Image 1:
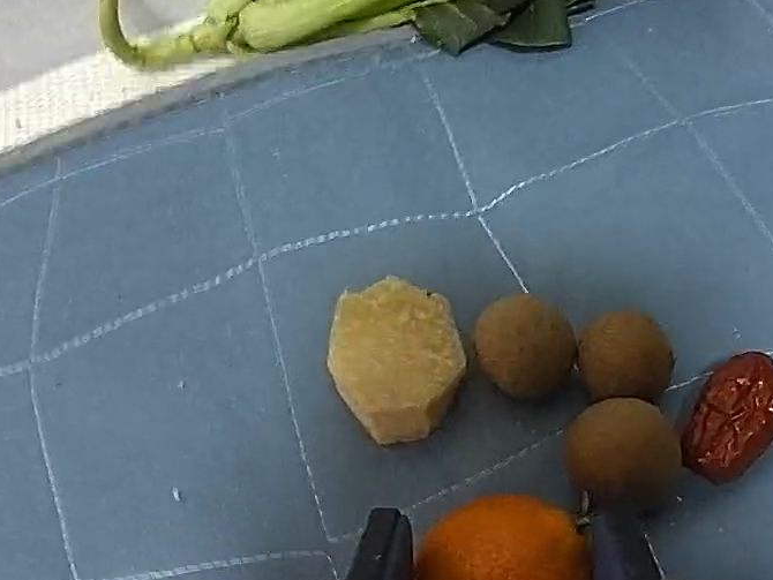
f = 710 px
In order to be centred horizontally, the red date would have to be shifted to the left.
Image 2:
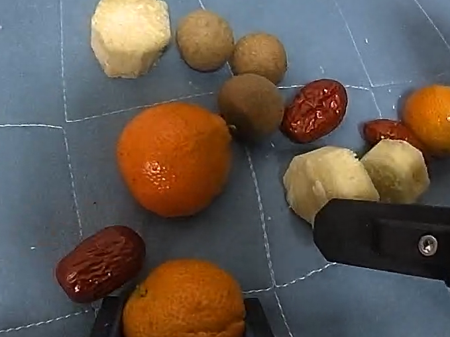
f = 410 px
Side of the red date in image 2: left.
